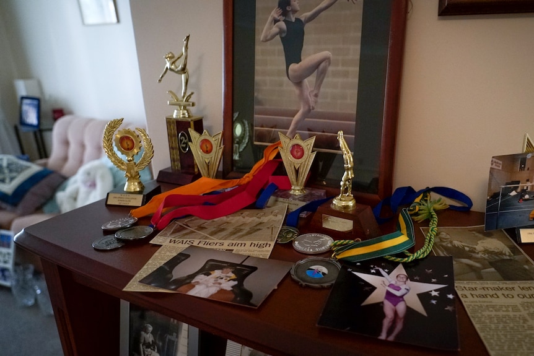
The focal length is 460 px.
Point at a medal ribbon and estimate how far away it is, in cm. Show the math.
Position in the image: (207, 184)
Edges: (130, 214), (277, 152)
Span in pixels = √((277 - 130)² + (214 - 152)²) = 160 px
Physical span ≈ 23.2 cm
Distance from the camera = focal length × physical span / span in pixels = 460 × 23.2 / 160 = 66.7 cm
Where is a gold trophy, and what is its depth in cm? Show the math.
Position in the image: (179, 122)
Edges: (181, 183), (186, 36)
Span in pixels = √((186 - 181)² + (183 - 36)²) = 147 px
Physical span ≈ 23.0 cm
Distance from the camera = focal length × physical span / span in pixels = 460 × 23.0 / 147 = 72.0 cm
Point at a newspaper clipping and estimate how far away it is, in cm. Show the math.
Position in the image: (214, 236)
Edges: (124, 288), (285, 215)
Span in pixels = √((285 - 124)² + (288 - 215)²) = 177 px
Physical span ≈ 22.0 cm
Distance from the camera = focal length × physical span / span in pixels = 460 × 22.0 / 177 = 57.2 cm
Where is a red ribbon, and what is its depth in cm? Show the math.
Position in the image: (216, 200)
Edges: (150, 221), (275, 168)
Span in pixels = √((275 - 150)² + (221 - 168)²) = 136 px
Physical span ≈ 18.6 cm
Distance from the camera = focal length × physical span / span in pixels = 460 × 18.6 / 136 = 62.9 cm
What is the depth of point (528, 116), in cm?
58.1
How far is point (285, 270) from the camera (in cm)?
49.8
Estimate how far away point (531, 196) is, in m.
0.539
